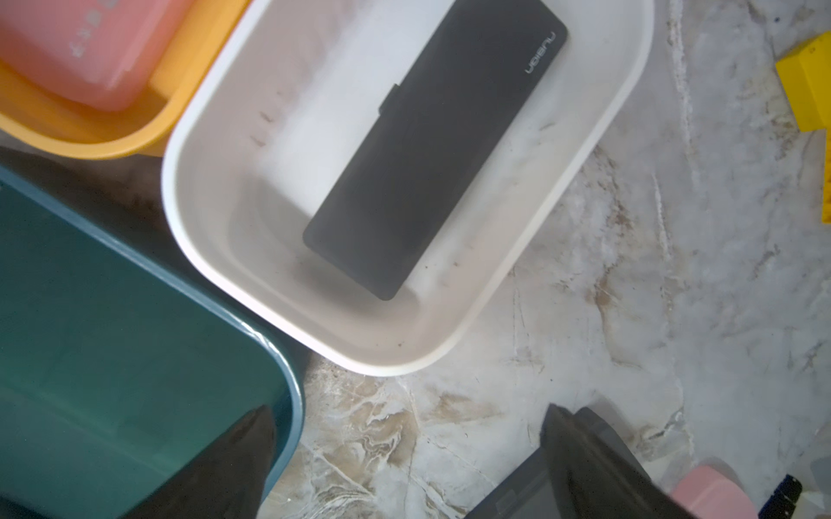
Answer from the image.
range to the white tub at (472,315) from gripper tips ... 7cm
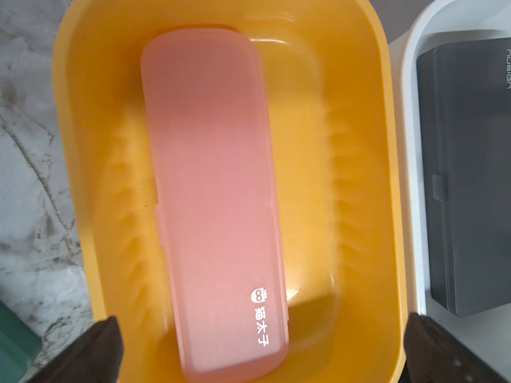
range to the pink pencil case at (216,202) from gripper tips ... 10cm
